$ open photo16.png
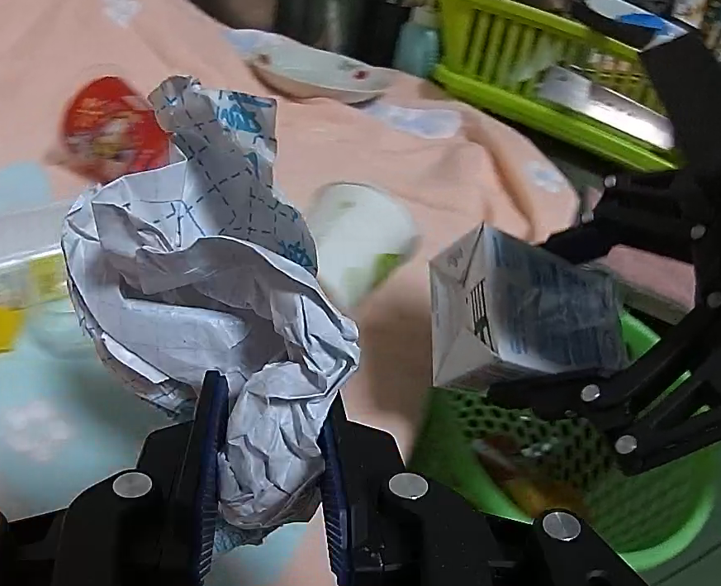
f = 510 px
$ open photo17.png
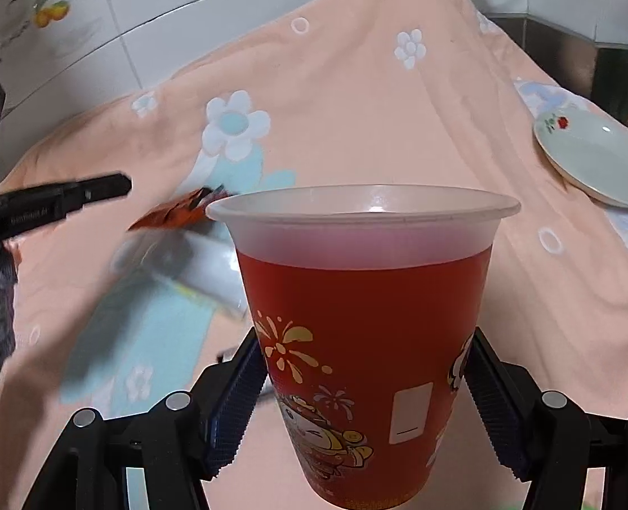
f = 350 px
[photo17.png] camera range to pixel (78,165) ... 18 inches
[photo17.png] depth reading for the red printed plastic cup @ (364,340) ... 3 inches
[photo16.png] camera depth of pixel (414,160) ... 19 inches
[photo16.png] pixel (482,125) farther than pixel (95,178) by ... 7 inches
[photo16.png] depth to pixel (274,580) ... 7 inches
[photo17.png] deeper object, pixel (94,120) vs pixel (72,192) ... pixel (94,120)
